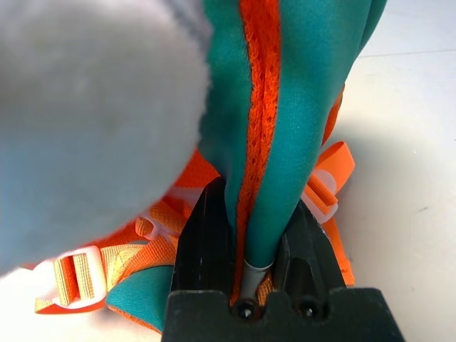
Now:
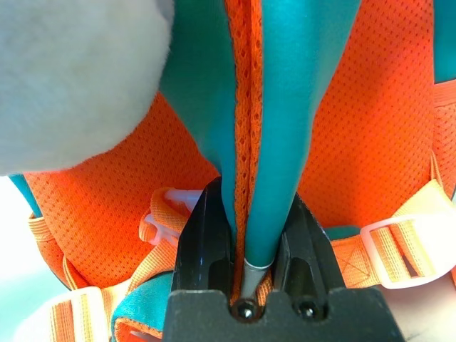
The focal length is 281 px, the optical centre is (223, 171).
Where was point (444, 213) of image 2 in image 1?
hidden
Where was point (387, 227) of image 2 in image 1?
hidden
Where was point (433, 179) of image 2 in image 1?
hidden
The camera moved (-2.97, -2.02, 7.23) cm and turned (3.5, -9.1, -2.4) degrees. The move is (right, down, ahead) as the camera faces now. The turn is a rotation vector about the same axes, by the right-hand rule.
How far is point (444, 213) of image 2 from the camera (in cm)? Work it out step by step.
In image 1: hidden, so can't triangulate
Estimated depth ≈ 14.0 cm
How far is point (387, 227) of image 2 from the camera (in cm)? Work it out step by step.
In image 1: hidden, so can't triangulate
Estimated depth ≈ 14.4 cm
